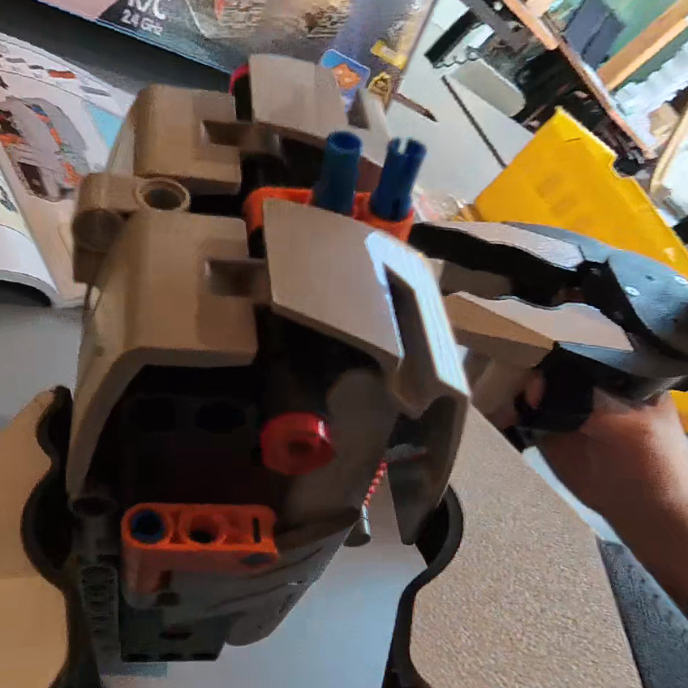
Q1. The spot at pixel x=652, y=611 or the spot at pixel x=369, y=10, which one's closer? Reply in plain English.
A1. Should be the spot at pixel x=652, y=611.

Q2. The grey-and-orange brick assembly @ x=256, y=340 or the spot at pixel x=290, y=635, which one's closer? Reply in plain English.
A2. Should be the grey-and-orange brick assembly @ x=256, y=340.

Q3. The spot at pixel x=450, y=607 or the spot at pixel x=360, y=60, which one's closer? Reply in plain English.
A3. Should be the spot at pixel x=450, y=607.

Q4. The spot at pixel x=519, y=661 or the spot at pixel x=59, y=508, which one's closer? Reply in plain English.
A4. Should be the spot at pixel x=519, y=661.

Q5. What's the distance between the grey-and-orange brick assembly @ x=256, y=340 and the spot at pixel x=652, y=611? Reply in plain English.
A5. Estimated: 58 mm.

